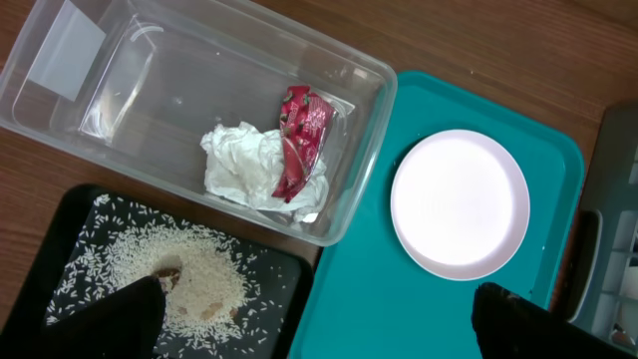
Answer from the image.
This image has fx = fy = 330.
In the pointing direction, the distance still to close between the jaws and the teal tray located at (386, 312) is 215 mm.
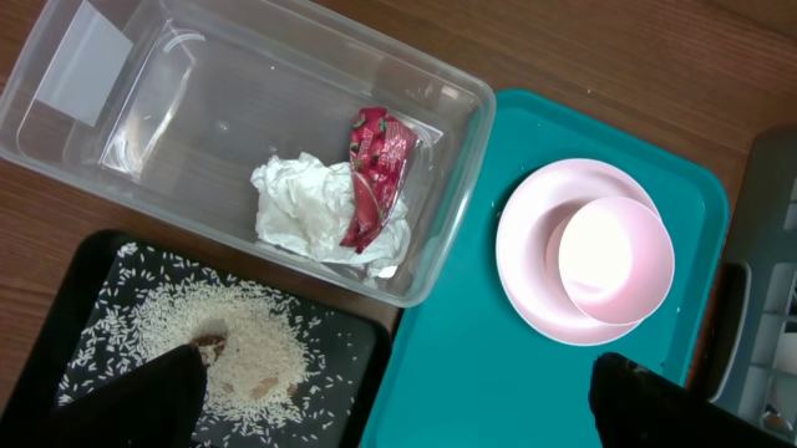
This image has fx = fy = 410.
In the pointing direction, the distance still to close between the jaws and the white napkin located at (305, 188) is 249 mm.
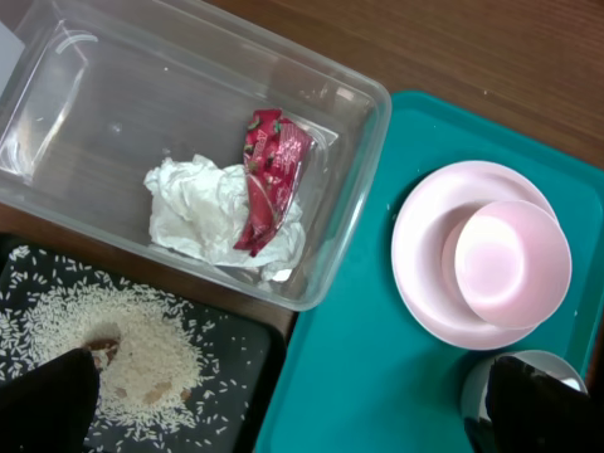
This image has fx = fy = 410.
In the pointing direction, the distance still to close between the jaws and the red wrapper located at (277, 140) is 286 mm.
